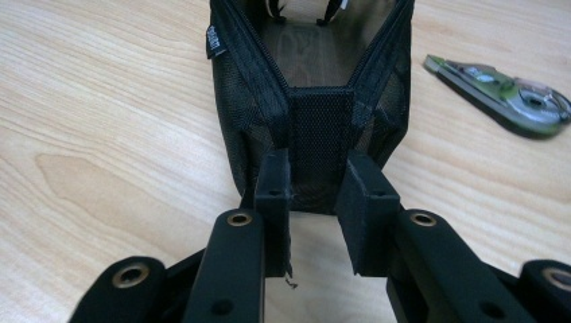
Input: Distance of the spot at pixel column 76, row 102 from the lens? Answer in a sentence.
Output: The depth at the spot at pixel column 76, row 102 is 18.3cm.
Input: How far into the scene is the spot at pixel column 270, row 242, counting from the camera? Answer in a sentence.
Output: Relative to the camera, the spot at pixel column 270, row 242 sits at a depth of 7.6cm.
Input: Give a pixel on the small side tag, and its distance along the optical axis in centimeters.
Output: column 214, row 42, 10.6cm
